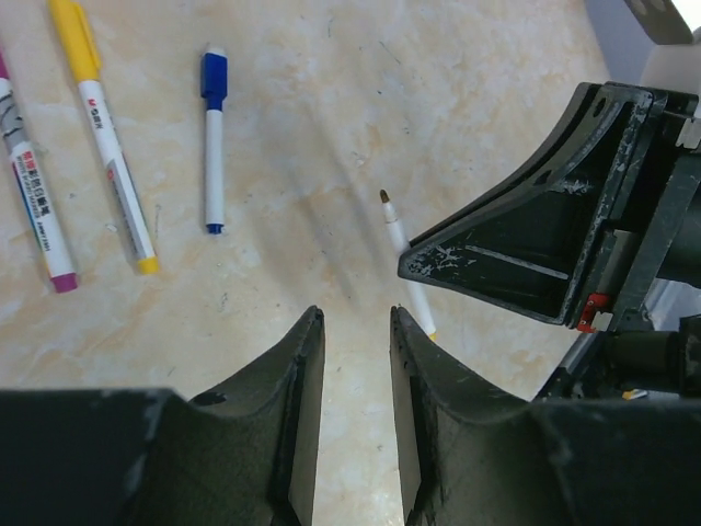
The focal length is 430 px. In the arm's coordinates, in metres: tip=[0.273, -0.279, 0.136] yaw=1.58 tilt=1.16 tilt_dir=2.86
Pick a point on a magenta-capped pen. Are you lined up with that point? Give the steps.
Magenta-capped pen: at (23, 158)
Going straight down, the gripper lands at: (247, 331)
Offset right in the image ≈ -0.114 m
Offset up in the image ≈ 0.074 m
Image right, in the arm's axes = (cos(yaw), sin(yaw)) = (cos(1.58), sin(1.58)) = (-0.009, 1.000)
Image up, in the arm's axes = (-sin(yaw), cos(yaw)) = (-1.000, -0.009)
Move = offset right · image right + offset up · image up = -0.114 · (-0.009, 1.000) + 0.074 · (-1.000, -0.009) = (-0.073, -0.115) m
New position = tip + move = (0.273, -0.279) + (-0.073, -0.115) = (0.200, -0.394) m
Length of the move = √((-0.073)² + (-0.115)²) = 0.136 m
Lined up (within 0.02 m)? 0.136 ≥ 0.02, so no
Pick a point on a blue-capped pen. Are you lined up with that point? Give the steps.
Blue-capped pen: at (213, 76)
Going straight down, the gripper lands at: (247, 331)
Offset right in the image ≈ -0.036 m
Offset up in the image ≈ 0.143 m
Image right, in the arm's axes = (cos(yaw), sin(yaw)) = (cos(1.58), sin(1.58)) = (-0.009, 1.000)
Image up, in the arm's axes = (-sin(yaw), cos(yaw)) = (-1.000, -0.009)
Move = offset right · image right + offset up · image up = -0.036 · (-0.009, 1.000) + 0.143 · (-1.000, -0.009) = (-0.143, -0.037) m
New position = tip + move = (0.273, -0.279) + (-0.143, -0.037) = (0.130, -0.316) m
Length of the move = √((-0.143)² + (-0.037)²) = 0.148 m
Lined up (within 0.02 m)? 0.148 ≥ 0.02, so no
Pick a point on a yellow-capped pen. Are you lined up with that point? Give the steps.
Yellow-capped pen: at (71, 24)
Going straight down, the gripper lands at: (247, 331)
Offset right in the image ≈ -0.105 m
Offset up in the image ≈ 0.145 m
Image right, in the arm's axes = (cos(yaw), sin(yaw)) = (cos(1.58), sin(1.58)) = (-0.009, 1.000)
Image up, in the arm's axes = (-sin(yaw), cos(yaw)) = (-1.000, -0.009)
Move = offset right · image right + offset up · image up = -0.105 · (-0.009, 1.000) + 0.145 · (-1.000, -0.009) = (-0.144, -0.106) m
New position = tip + move = (0.273, -0.279) + (-0.144, -0.106) = (0.129, -0.385) m
Length of the move = √((-0.144)² + (-0.106)²) = 0.179 m
Lined up (within 0.02 m)? 0.179 ≥ 0.02, so no
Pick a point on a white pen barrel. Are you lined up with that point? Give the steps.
White pen barrel: at (215, 126)
Going straight down, the gripper lands at: (247, 331)
Offset right in the image ≈ -0.031 m
Offset up in the image ≈ 0.115 m
Image right, in the arm's axes = (cos(yaw), sin(yaw)) = (cos(1.58), sin(1.58)) = (-0.009, 1.000)
Image up, in the arm's axes = (-sin(yaw), cos(yaw)) = (-1.000, -0.009)
Move = offset right · image right + offset up · image up = -0.031 · (-0.009, 1.000) + 0.115 · (-1.000, -0.009) = (-0.115, -0.032) m
New position = tip + move = (0.273, -0.279) + (-0.115, -0.032) = (0.158, -0.311) m
Length of the move = √((-0.115)² + (-0.032)²) = 0.119 m
Lined up (within 0.02 m)? 0.119 ≥ 0.02, so no
